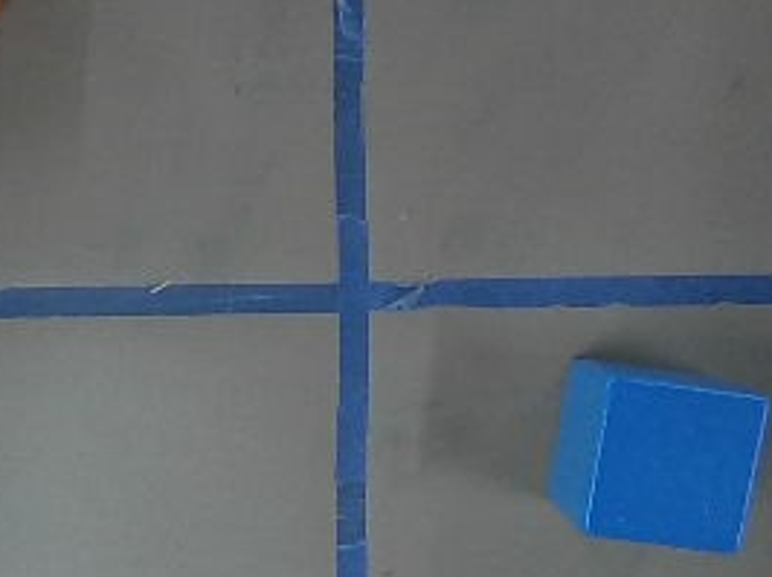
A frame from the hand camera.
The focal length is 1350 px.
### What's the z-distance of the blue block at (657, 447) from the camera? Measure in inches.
15.6in.

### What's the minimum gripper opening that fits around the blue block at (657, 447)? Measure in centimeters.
6.1cm.

